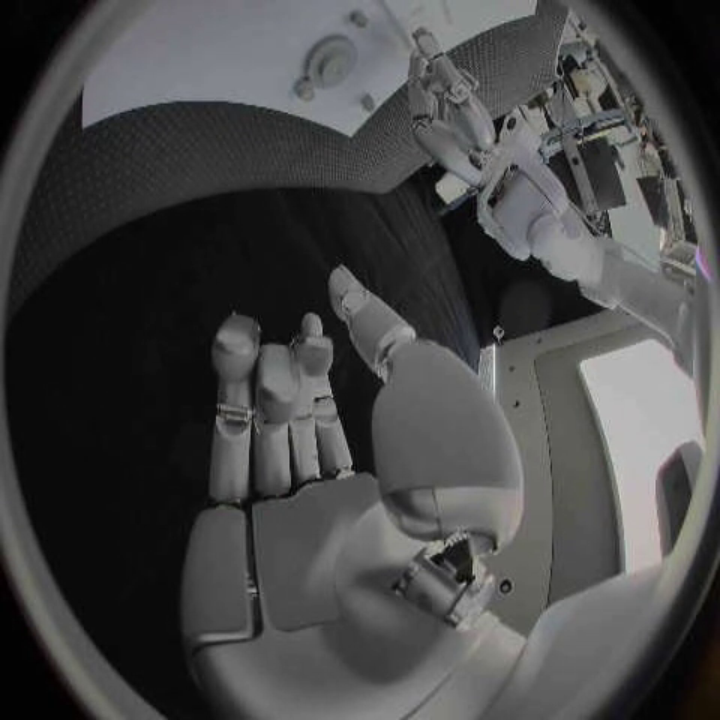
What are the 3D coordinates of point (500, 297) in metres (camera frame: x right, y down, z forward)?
(1.915, -0.654, 2.205)

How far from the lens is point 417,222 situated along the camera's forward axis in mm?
1672

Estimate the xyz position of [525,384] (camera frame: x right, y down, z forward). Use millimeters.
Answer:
(1856, 217, 1720)

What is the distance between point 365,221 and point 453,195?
3.416ft

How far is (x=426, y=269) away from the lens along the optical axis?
1592mm

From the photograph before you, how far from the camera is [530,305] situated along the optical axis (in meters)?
2.000

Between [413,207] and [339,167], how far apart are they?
64.79 inches

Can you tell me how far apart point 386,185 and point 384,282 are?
1.902 ft

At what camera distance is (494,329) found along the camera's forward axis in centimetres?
239.3

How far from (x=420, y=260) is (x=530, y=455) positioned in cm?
166.2

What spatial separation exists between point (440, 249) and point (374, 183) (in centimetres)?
172.8

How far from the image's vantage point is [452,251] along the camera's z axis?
7.465 feet

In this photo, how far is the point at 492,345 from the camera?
2.482 meters

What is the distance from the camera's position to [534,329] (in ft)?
6.716

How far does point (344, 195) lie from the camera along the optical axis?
1.032 metres

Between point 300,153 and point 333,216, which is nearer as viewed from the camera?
point 300,153

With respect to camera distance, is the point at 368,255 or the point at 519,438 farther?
the point at 519,438

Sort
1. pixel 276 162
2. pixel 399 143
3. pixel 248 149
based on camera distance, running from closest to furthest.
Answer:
pixel 248 149 → pixel 276 162 → pixel 399 143

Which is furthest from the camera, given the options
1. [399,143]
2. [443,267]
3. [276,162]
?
[443,267]

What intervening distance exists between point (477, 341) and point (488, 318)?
32.0cm

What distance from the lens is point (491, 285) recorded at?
220.6cm

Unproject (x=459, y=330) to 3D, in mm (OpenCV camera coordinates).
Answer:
(1088, -241, 1918)
